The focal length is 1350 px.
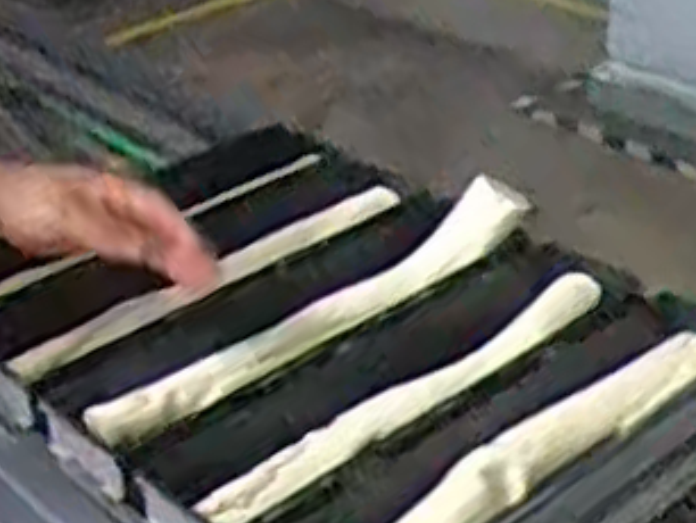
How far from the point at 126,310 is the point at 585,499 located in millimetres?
438

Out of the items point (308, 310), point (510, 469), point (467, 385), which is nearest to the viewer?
point (510, 469)

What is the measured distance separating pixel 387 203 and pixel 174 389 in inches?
12.26

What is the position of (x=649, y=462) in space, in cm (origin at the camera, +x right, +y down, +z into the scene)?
(19.1, 12.8, 83.8)

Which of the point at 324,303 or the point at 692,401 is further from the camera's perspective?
the point at 324,303

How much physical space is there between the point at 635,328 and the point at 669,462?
12.7cm

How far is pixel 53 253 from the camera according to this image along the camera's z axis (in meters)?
1.05

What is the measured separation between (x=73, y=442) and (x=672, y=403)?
407 mm

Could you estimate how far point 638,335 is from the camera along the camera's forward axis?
3.133ft

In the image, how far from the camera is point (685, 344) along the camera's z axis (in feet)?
3.12

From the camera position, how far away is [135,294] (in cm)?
110.4

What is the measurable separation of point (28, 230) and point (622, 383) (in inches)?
17.51

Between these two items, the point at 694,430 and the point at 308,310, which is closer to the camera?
the point at 694,430

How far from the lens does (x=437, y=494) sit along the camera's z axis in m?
0.82

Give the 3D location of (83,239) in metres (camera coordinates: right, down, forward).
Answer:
(-0.194, -0.015, 1.012)

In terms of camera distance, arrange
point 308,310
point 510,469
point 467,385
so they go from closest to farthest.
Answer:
1. point 510,469
2. point 467,385
3. point 308,310

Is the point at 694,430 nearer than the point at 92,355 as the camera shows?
Yes

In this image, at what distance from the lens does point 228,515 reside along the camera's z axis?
0.83 meters

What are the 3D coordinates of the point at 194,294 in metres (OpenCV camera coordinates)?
(-0.123, 0.027, 1.097)

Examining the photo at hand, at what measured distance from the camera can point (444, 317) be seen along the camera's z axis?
101.2 centimetres

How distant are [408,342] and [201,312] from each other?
15.7 cm

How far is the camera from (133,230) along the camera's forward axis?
0.98m

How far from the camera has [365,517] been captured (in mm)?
831
